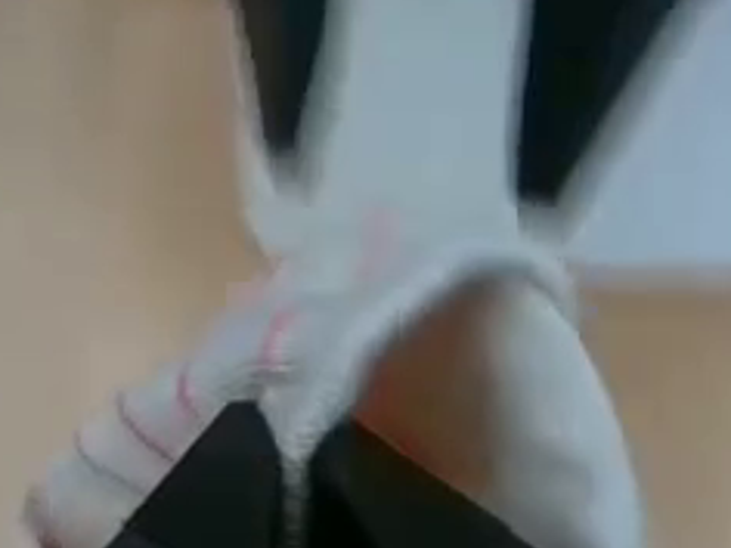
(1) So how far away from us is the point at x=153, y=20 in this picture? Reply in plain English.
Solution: The camera is separated from the point at x=153, y=20 by 0.424 metres.
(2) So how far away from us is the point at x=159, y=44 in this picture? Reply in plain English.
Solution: The camera is separated from the point at x=159, y=44 by 0.415 metres.
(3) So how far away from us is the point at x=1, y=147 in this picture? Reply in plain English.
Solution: The camera is separated from the point at x=1, y=147 by 0.368 metres.
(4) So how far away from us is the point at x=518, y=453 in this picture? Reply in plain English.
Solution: The camera is separated from the point at x=518, y=453 by 0.114 metres.
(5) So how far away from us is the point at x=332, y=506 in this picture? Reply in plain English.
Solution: The camera is separated from the point at x=332, y=506 by 0.082 metres.
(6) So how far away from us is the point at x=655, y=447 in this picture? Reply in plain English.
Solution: The camera is separated from the point at x=655, y=447 by 0.328 metres.
